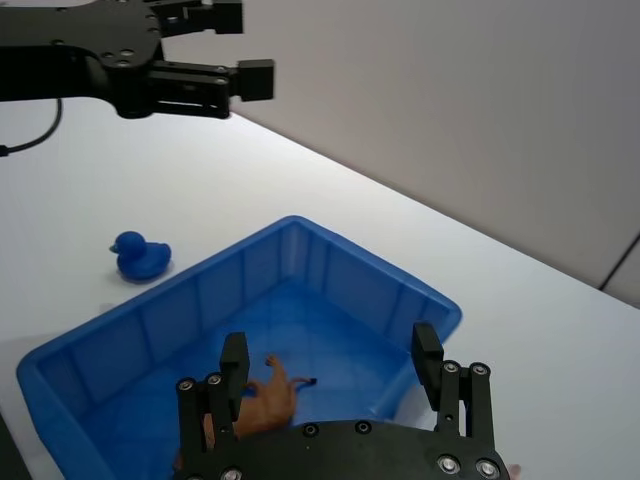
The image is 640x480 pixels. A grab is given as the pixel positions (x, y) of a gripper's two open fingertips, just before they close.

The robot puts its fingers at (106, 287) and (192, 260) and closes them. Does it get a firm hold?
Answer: No

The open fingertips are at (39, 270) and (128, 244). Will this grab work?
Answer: No

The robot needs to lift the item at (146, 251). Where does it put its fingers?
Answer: [[100, 270], [183, 249]]

